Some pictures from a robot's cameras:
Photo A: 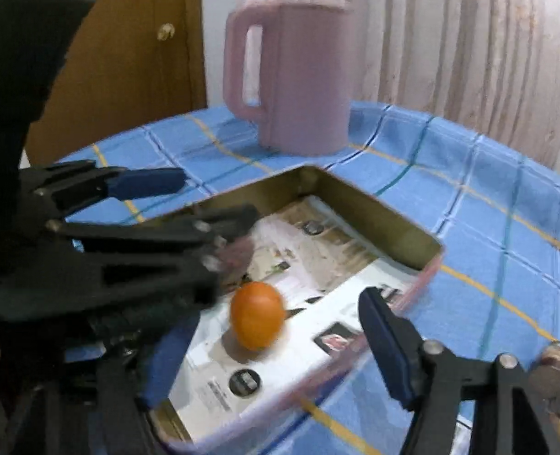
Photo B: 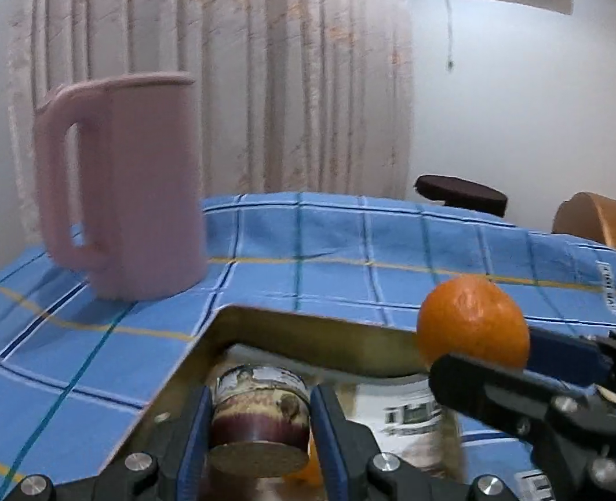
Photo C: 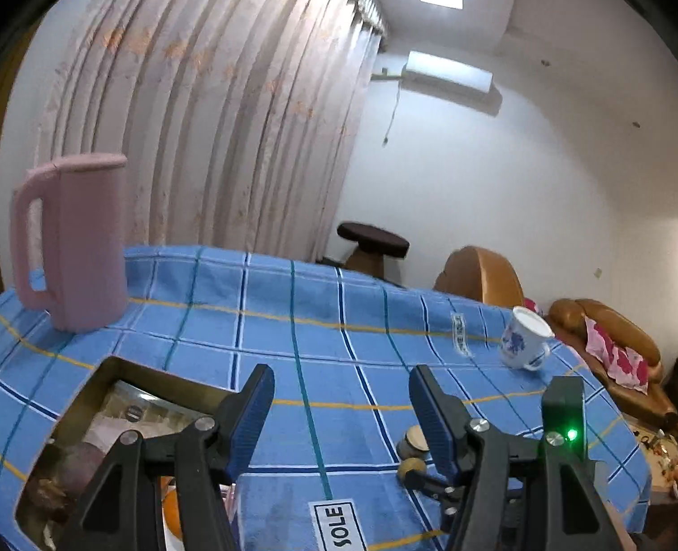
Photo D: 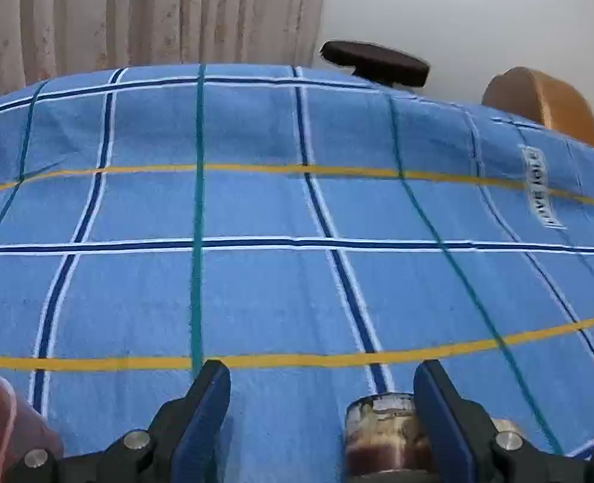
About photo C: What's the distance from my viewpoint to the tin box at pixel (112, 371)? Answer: The camera is 7.2 in from the tin box at pixel (112, 371).
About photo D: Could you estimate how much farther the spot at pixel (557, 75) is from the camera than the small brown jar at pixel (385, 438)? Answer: Depth difference is 66.1 in.
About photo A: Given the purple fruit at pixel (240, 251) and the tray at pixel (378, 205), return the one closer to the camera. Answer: The purple fruit, it seems.
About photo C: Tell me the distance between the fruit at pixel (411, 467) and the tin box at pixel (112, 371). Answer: Best guess: 11.6 in.
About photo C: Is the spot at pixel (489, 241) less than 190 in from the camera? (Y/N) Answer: Y
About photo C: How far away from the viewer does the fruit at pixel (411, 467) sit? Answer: It's about 7.8 in away.
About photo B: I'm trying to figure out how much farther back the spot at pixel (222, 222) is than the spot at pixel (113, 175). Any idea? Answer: 6.7 in more distance.
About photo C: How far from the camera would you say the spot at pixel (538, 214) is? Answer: I'd say 83.6 in.
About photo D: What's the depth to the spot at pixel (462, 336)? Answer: Around 6.9 in.
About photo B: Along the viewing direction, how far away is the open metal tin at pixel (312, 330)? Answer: 9.1 in, roughly.
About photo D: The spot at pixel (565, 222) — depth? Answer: Somewhere near 11.8 in.
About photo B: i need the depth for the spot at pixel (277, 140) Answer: That's 55.7 in.
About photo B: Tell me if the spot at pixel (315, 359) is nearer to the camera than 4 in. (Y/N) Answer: N
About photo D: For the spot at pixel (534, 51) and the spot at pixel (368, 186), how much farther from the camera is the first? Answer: 59.0 in more distance.
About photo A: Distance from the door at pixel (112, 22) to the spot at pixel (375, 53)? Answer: They're about 37.3 in apart.
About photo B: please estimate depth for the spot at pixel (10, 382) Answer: The spot at pixel (10, 382) sits about 6.9 in away.
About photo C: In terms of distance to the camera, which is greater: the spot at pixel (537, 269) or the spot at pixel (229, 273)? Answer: That's the spot at pixel (537, 269).
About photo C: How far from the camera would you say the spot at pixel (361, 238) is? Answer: The depth is 85.5 in.
